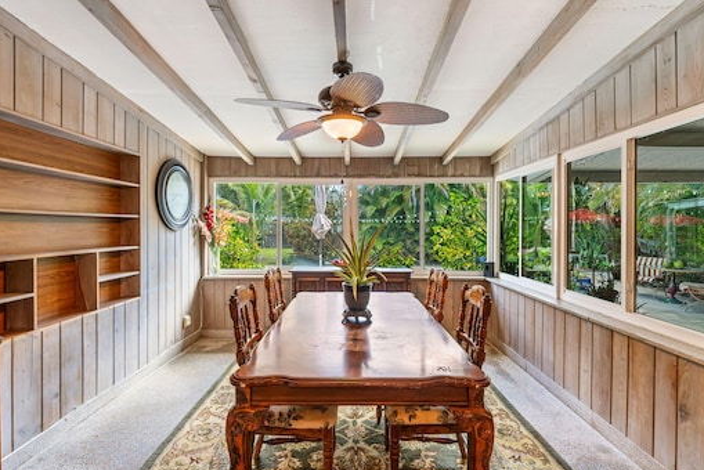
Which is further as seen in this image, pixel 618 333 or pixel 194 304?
pixel 194 304

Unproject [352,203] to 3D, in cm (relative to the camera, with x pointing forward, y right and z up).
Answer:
(566, 0, 42)

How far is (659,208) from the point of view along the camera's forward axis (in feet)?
8.46

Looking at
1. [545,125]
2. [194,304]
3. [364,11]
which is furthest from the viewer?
[194,304]

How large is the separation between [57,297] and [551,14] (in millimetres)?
3637

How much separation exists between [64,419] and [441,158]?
186 inches

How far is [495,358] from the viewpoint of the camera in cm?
454

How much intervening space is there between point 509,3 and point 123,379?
3.89 meters

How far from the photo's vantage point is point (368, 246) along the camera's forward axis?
2.55 m

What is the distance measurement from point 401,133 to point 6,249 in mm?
3487

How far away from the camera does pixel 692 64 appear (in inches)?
85.4

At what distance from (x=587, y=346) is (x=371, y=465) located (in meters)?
1.78

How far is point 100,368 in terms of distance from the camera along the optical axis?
3271mm

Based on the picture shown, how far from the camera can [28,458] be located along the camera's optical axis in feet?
8.16

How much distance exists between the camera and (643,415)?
7.93 ft

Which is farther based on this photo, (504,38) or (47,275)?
(47,275)

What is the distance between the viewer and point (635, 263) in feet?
9.11

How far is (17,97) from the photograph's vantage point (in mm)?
2409

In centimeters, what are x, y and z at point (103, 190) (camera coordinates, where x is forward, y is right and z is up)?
(358, -211, 38)

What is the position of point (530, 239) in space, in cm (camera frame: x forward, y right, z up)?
(447, 189, -5)

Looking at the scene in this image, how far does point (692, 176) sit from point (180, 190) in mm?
4468

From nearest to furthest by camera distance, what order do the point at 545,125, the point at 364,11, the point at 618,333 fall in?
the point at 364,11
the point at 618,333
the point at 545,125

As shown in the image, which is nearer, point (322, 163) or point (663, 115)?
point (663, 115)
